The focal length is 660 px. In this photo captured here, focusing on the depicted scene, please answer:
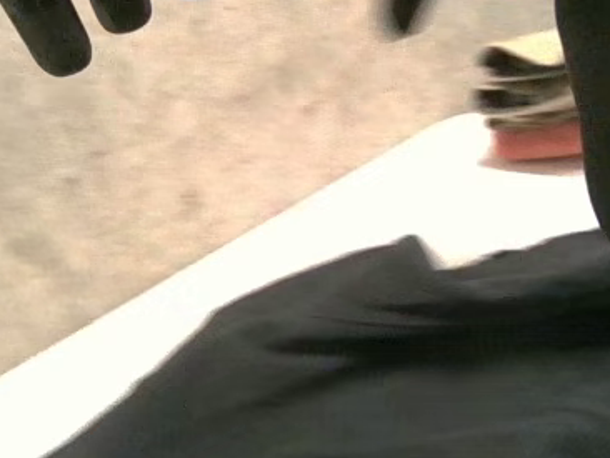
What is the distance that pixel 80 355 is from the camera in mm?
652

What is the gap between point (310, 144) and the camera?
866 mm

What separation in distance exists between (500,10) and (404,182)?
437mm

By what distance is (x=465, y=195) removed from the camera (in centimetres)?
65.9

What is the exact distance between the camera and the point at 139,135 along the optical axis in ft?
2.430

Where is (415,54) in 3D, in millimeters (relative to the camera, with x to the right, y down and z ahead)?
(163, -258, 948)

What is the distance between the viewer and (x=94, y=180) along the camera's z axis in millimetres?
720

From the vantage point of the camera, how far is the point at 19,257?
68.7cm

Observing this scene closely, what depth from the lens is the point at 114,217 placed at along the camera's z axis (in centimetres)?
73.5

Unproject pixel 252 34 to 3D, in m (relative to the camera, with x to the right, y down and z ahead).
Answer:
(-0.065, -0.244, 0.804)

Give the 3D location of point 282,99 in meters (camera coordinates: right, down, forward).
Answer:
(-0.029, -0.168, 0.836)

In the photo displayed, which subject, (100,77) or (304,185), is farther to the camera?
(304,185)

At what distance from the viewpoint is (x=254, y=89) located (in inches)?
32.00

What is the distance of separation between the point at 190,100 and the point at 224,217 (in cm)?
14.8

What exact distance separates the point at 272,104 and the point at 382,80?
7.23 inches

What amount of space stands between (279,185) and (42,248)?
29.7 centimetres

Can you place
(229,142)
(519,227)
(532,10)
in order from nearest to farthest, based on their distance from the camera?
(519,227) → (229,142) → (532,10)

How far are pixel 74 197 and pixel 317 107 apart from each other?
1.099 ft

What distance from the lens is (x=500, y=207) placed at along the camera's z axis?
0.600 meters

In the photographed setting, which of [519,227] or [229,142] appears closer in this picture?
[519,227]

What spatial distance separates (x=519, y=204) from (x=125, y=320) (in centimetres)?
41.7

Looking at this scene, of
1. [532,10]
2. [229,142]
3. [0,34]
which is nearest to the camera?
[0,34]

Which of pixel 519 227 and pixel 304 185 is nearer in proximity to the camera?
pixel 519 227
